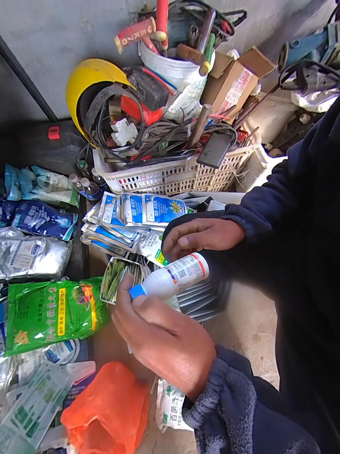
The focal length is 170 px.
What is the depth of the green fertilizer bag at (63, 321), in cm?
61.7
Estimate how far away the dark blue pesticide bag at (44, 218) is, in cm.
69.9
